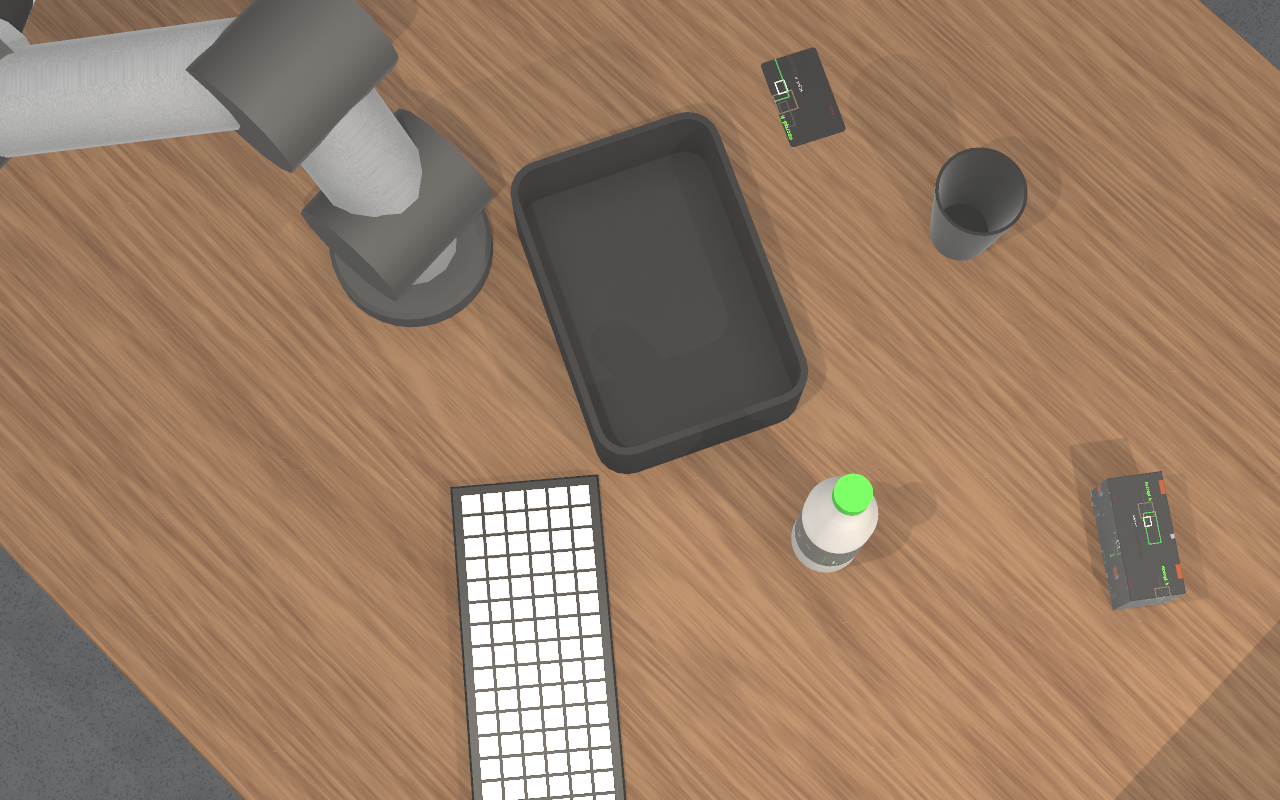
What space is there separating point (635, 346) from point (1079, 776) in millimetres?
535

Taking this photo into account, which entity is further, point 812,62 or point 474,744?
point 812,62

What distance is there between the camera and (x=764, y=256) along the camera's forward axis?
5.789 feet

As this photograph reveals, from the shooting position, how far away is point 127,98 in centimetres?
156.0

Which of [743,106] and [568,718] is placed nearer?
[568,718]

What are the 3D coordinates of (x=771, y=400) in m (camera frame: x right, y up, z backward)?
(0.111, 0.000, -1.737)

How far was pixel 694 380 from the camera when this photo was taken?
182.8 centimetres

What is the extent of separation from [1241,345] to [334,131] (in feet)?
2.729

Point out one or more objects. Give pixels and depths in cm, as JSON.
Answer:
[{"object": "keyboard", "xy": [537, 641], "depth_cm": 176.6}, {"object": "bottle", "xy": [835, 523], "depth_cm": 162.8}]

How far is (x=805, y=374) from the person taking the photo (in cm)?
174.2

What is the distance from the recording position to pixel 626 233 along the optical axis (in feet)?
6.094

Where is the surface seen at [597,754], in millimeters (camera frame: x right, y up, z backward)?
(-36, -300, -1743)

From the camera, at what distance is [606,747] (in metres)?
1.747

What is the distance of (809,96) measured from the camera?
1889mm

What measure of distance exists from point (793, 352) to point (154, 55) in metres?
0.581

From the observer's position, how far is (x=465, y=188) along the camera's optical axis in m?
1.694

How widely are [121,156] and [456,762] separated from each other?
2.065 ft
